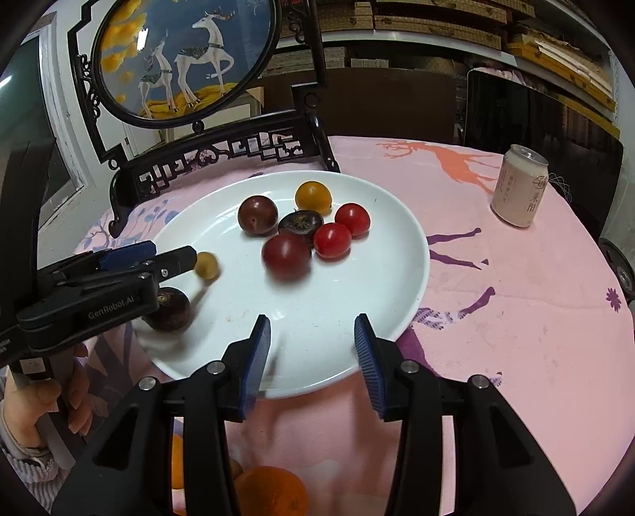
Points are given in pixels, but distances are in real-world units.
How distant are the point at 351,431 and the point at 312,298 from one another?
101 mm

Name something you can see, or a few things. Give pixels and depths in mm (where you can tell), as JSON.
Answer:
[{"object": "orange", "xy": [272, 492]}, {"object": "yellow fruit", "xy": [206, 265], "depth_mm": 196}, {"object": "plate", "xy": [413, 278], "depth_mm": 158}]

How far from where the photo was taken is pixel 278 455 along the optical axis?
0.110 m

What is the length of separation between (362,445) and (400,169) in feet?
1.121

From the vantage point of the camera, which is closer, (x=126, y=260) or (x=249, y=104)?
(x=126, y=260)

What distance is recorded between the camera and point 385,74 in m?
0.729

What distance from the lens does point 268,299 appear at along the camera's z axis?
18.8 centimetres

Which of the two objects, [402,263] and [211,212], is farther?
[211,212]

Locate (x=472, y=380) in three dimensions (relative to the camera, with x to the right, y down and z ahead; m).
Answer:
(0.054, 0.042, 0.063)

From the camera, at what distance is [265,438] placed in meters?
0.117

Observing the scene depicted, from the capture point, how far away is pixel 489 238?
0.695ft

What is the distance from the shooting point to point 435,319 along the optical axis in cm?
16.1

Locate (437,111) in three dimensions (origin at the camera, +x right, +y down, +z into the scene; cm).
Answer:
(49.2, -59.0, 75.4)

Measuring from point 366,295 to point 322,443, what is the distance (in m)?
0.109

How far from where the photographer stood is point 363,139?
429 mm

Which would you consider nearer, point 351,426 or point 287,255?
point 351,426

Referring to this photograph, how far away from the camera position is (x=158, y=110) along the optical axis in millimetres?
263

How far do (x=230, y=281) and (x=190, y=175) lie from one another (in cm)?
31.8
